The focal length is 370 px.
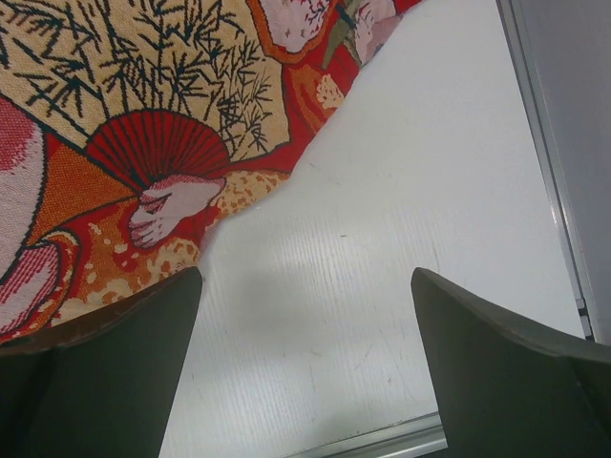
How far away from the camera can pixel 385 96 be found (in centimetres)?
37.0

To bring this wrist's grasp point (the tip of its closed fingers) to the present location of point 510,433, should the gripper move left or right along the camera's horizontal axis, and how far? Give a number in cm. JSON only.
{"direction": "right", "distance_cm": 4.5}

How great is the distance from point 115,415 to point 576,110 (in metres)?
0.481

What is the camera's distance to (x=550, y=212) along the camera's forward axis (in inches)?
15.09

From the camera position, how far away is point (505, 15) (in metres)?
0.408

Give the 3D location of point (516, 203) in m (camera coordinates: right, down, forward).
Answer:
(0.216, -0.031, 0.379)

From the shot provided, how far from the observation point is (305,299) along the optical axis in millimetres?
344

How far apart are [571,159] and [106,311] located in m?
0.469

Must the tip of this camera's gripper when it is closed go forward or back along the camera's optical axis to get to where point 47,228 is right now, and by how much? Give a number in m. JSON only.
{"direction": "forward", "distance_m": 0.034}

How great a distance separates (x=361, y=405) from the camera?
34.3cm

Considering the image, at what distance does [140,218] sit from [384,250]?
22.1cm

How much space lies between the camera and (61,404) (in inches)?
2.68

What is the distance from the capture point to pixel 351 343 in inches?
13.63

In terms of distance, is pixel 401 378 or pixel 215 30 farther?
pixel 401 378

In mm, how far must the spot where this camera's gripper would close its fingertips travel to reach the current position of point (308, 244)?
199

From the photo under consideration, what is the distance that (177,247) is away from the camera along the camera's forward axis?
0.285m

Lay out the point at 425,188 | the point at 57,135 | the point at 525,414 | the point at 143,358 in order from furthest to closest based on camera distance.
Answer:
the point at 425,188 → the point at 57,135 → the point at 143,358 → the point at 525,414

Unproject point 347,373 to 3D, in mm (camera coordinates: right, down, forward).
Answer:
(38, 129, 343)

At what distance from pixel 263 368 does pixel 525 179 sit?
32.3 cm

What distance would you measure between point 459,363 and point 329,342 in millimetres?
249

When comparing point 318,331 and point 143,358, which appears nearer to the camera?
point 143,358

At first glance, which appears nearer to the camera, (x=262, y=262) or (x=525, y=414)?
(x=525, y=414)

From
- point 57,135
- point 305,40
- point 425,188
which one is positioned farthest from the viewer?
point 425,188

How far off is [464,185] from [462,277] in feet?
0.301

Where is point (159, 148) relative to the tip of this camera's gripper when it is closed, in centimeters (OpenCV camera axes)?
(-8.3, -6.7, 6.3)

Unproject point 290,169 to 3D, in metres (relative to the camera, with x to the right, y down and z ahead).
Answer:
(-0.013, -0.054, 0.312)

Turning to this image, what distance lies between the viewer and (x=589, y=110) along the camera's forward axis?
1.243 ft
